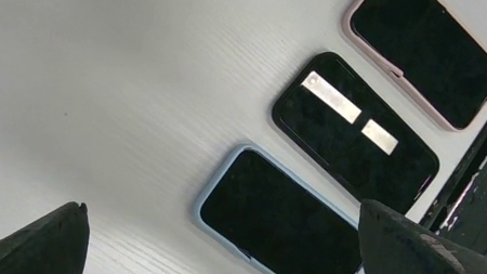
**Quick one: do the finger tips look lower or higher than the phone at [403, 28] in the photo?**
lower

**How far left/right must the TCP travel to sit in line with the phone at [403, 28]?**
15 centimetres right

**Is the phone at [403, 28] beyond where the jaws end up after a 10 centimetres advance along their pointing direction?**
yes

